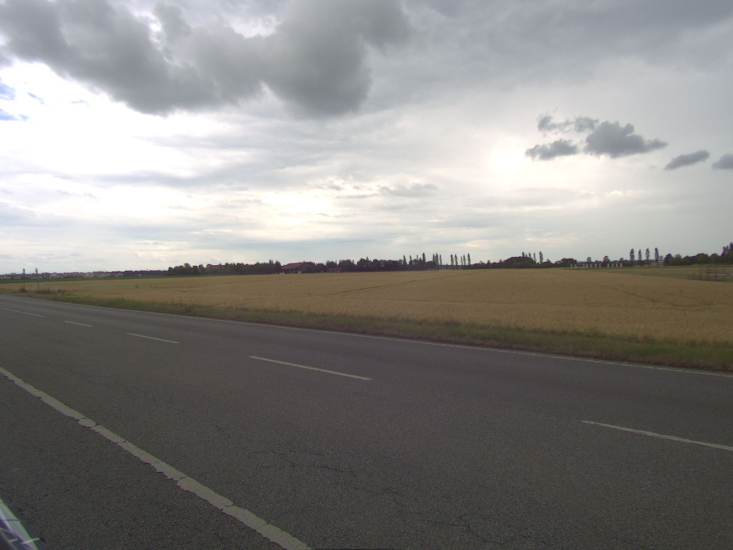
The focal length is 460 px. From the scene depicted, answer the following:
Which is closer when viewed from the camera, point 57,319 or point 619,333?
point 619,333

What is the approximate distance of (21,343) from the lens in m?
10.9

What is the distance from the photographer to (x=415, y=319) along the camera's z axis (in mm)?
15831

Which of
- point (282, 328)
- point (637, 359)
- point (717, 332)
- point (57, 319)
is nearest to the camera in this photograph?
point (637, 359)

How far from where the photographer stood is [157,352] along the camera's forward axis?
9.35 m

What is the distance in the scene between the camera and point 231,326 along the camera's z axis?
1499 centimetres

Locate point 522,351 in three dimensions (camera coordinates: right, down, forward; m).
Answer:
(3.15, 1.51, 9.33)

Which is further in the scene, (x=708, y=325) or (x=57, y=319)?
(x=57, y=319)

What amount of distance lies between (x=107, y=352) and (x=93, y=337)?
325 cm

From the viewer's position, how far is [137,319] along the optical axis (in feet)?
58.2

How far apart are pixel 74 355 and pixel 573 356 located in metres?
9.66

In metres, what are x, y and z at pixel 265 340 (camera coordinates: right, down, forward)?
(-2.47, 1.57, 11.19)

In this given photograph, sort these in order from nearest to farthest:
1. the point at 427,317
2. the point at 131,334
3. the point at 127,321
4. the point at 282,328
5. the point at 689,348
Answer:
the point at 689,348
the point at 131,334
the point at 282,328
the point at 427,317
the point at 127,321

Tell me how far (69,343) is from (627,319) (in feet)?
52.1

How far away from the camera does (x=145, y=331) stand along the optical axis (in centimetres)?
1336

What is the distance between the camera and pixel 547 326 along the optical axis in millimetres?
13218

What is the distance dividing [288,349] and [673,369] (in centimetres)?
701

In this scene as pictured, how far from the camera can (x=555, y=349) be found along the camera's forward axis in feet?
30.2

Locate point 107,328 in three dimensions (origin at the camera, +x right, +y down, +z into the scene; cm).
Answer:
(-828, 166, 1442)

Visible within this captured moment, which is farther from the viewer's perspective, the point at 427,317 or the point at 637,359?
the point at 427,317

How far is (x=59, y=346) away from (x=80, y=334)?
107 inches

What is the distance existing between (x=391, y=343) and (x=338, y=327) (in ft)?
10.4

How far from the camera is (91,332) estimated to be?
13.3 m
